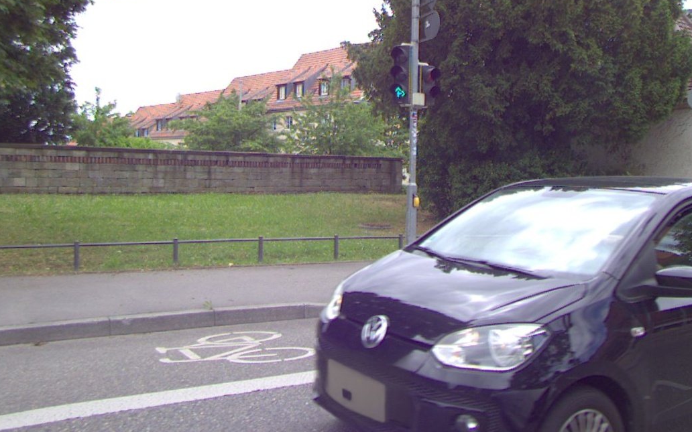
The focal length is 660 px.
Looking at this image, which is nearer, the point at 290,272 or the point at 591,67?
the point at 290,272

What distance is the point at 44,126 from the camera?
1810cm

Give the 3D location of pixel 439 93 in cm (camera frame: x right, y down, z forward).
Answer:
(197, -252, 1398)

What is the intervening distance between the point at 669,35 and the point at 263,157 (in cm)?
1203

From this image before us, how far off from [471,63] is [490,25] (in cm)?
88

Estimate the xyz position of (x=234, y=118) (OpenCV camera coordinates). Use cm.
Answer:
(-598, -502, 3465)

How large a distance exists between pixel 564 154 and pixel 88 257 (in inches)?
386

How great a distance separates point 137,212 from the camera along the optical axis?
13.0 metres

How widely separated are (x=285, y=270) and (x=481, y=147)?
7747mm

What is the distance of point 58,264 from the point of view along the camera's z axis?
25.1 feet

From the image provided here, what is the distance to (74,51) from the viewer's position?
17.8m

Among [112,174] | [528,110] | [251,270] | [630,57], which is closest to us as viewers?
[251,270]

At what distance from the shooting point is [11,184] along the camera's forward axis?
1626 centimetres

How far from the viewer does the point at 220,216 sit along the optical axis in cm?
1280

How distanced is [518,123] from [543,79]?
129cm

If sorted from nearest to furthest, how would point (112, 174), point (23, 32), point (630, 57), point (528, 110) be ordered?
point (23, 32), point (630, 57), point (528, 110), point (112, 174)

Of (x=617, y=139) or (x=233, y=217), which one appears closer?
(x=233, y=217)

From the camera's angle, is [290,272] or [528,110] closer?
[290,272]

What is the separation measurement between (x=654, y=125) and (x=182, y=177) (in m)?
12.5

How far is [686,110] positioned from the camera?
14.6 m

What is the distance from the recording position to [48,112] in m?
17.4

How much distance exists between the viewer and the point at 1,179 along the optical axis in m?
16.3

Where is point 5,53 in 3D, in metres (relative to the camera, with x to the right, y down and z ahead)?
(-4.70, -2.15, 8.76)
